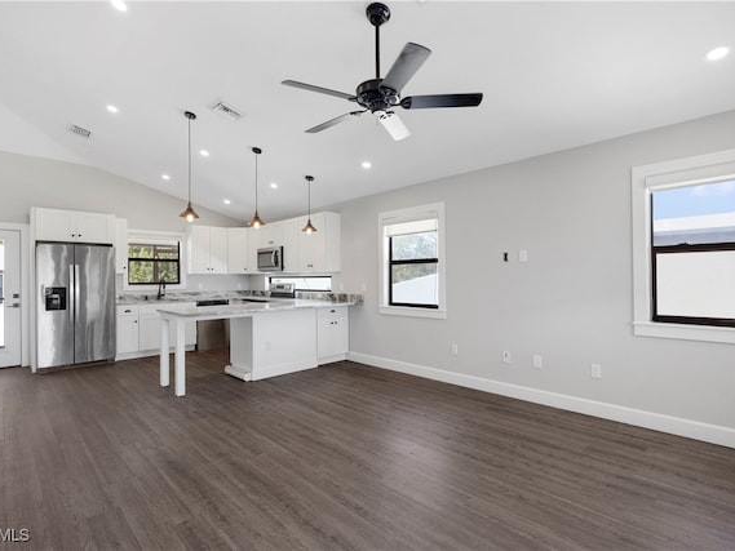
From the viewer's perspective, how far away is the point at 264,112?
386 cm

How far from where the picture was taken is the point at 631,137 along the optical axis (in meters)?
3.36

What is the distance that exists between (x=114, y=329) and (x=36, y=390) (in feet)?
5.00

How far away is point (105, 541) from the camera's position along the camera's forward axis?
6.04 feet

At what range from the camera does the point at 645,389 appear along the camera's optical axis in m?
3.31

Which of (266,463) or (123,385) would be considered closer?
(266,463)

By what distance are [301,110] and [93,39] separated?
1905 mm

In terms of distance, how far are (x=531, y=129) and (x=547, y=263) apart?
133 cm

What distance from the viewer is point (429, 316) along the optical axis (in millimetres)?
4871

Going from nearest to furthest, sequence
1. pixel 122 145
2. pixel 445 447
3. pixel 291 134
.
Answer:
pixel 445 447 < pixel 291 134 < pixel 122 145

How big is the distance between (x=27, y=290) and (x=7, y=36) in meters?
3.72

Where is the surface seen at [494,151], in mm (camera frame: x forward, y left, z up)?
(3965, -1341, 1321)

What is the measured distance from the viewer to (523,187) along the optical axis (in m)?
4.02

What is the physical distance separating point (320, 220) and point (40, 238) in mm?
4155

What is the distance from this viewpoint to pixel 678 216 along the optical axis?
325 cm

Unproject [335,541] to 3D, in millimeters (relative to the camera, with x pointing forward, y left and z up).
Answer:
(1879, 169, -1366)

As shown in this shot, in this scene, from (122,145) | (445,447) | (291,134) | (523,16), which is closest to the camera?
(523,16)

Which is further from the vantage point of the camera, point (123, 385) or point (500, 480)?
point (123, 385)

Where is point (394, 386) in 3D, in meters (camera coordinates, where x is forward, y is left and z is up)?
(4.55, -0.33, -1.37)

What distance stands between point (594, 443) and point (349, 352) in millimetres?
3616

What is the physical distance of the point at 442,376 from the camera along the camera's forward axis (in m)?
4.74

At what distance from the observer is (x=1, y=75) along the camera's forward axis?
4.21 metres

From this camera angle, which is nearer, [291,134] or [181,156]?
[291,134]
